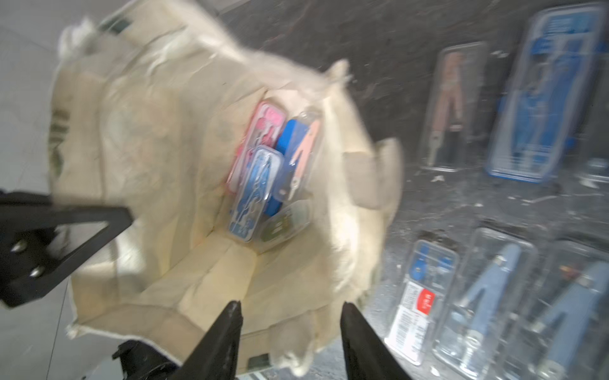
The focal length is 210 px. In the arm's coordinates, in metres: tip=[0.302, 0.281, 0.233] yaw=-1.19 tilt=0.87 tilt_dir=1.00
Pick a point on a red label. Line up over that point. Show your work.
Red label: pixel (426, 297)
Where the gripper would land: (394, 265)
Gap right in the picture ≈ 0.031 m
Gap up in the picture ≈ -0.032 m
Picture right, in the arm's axes = (cos(yaw), sin(yaw)) = (cos(-1.19), sin(-1.19)) = (0.372, -0.928)
Picture up, in the arm's axes = (-sin(yaw), cos(yaw)) = (0.928, 0.372)
Move = gap right × picture right + gap up × picture up = 0.031 × (0.372, -0.928) + (-0.032) × (0.928, 0.372) = (-0.018, -0.041) m
Target = tip + move = (0.302, 0.281) + (-0.018, -0.041) = (0.284, 0.240) m
Length of the move = √((-0.018)² + (-0.041)²) = 0.045 m
Lined up before the move (within 0.02 m)? 0.045 ≥ 0.02, so no
